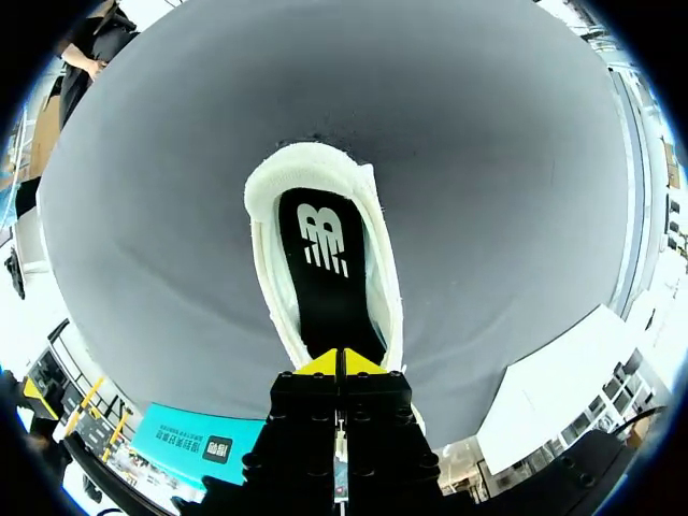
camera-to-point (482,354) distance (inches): 10.5
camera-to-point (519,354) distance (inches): 11.0
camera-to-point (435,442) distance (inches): 14.9
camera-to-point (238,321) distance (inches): 9.2
